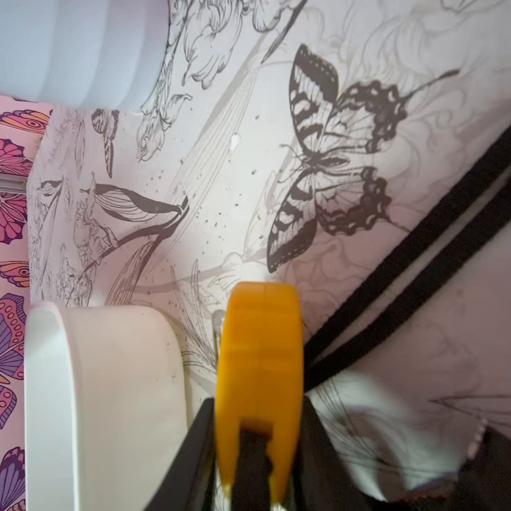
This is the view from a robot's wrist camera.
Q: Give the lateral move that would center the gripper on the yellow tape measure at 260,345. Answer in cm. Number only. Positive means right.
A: 0.1
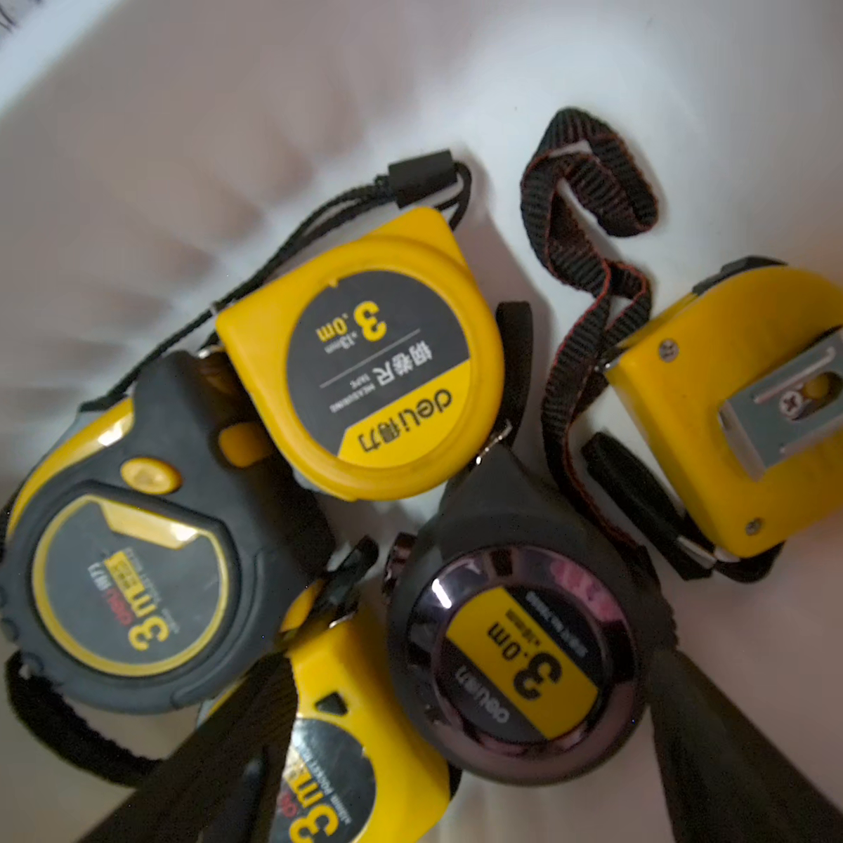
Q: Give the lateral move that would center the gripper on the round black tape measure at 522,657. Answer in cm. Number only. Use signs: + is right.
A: 1.0
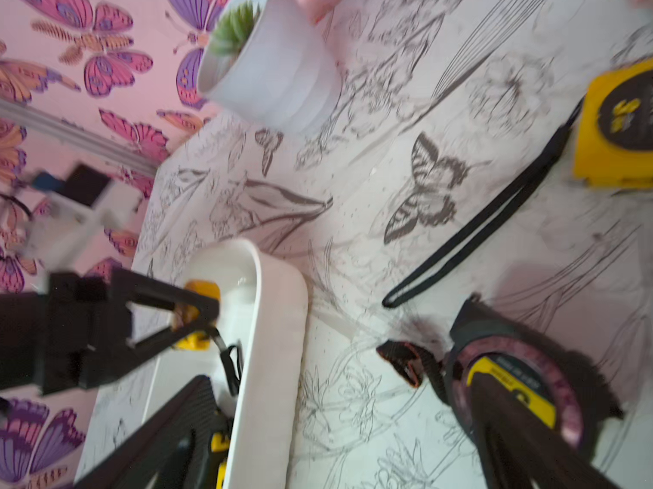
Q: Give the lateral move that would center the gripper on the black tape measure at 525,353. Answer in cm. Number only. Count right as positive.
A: 8.0
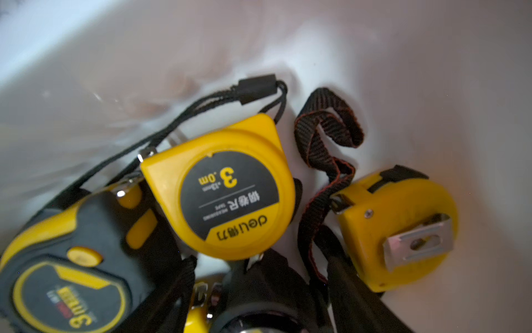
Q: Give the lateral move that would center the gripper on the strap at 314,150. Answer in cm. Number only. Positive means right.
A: 2.8
